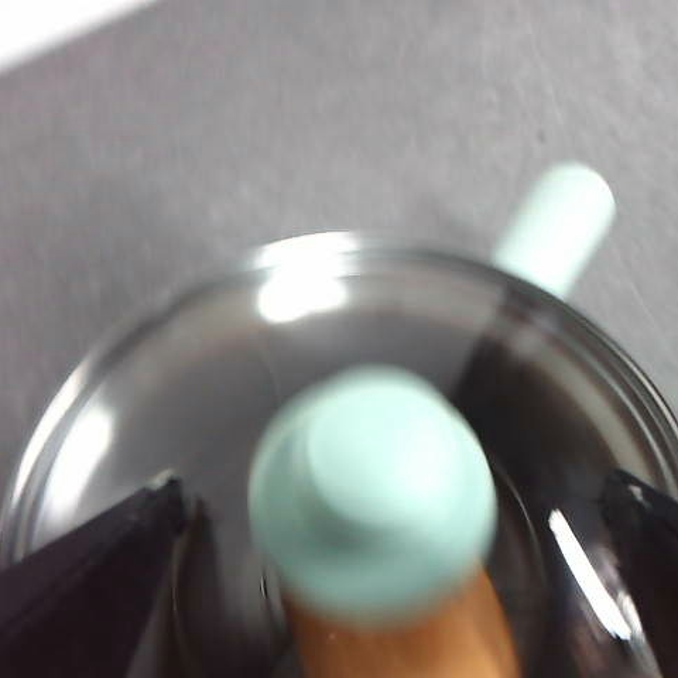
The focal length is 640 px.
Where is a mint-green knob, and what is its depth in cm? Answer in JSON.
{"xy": [372, 493], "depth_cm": 10.8}
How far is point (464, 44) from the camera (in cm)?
46.4
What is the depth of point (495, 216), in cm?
38.3
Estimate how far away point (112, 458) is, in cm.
15.6
